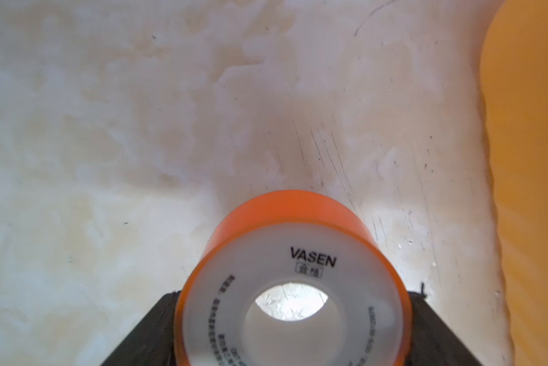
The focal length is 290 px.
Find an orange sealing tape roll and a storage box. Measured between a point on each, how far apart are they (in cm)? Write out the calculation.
Orange sealing tape roll: pixel (287, 231), depth ≈ 7.8 cm
Storage box: pixel (535, 165), depth ≈ 9.7 cm
Difference in the image plane ≈ 8.4 cm
Depth difference = 9.7 - 7.8 = 1.9 cm
Total distance = sqrt(difference in the image plane^2 + depth difference^2) = sqrt(8.4^2 + 1.9^2) = 8.6 cm
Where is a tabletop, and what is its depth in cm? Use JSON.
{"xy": [91, 75], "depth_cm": 14.3}
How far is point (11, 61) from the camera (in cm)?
14.5
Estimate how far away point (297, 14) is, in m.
0.136
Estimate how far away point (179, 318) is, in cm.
8.1
